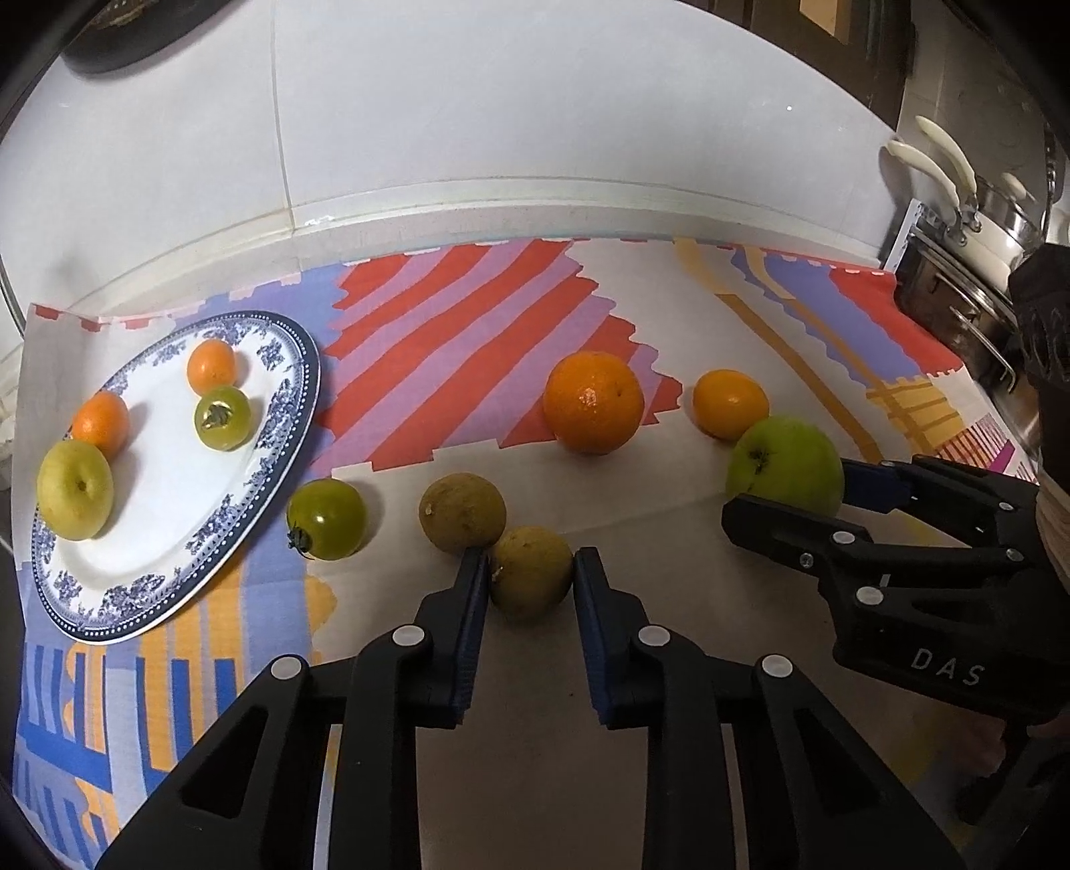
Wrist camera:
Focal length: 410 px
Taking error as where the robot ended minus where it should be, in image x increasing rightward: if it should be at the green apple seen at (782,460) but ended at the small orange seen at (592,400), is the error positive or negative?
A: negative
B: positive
A: negative
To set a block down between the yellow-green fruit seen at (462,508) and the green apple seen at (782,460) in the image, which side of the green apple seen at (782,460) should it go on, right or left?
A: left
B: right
A: left
